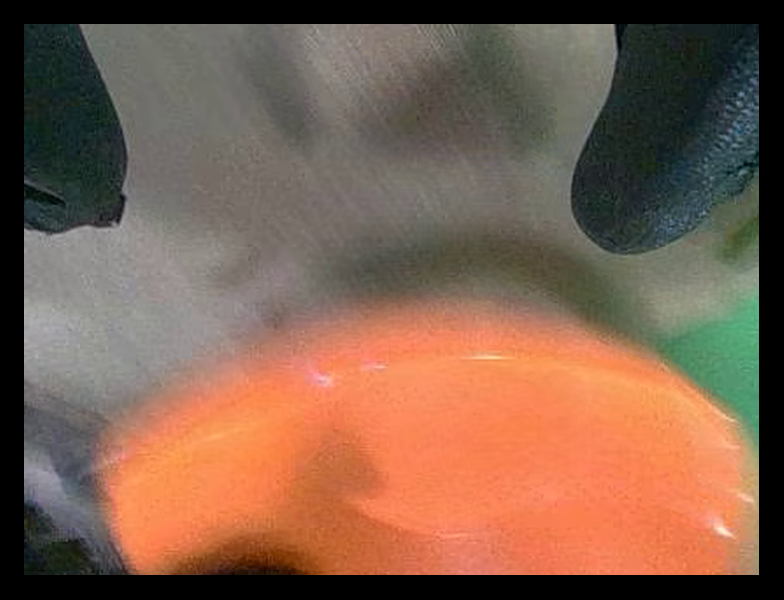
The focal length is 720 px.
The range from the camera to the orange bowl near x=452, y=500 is 254 millimeters.
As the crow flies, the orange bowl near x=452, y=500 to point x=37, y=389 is 210 millimeters.
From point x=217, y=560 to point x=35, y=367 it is 161 millimeters.
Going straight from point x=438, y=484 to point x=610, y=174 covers 179 millimeters.
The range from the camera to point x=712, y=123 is 65 millimeters.
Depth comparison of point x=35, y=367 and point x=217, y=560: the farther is point x=35, y=367.
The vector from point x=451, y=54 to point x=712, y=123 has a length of 195 millimeters.
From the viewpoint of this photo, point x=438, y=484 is 249 millimeters away.
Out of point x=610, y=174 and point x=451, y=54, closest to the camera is point x=610, y=174.
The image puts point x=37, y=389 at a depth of 342 millimeters.
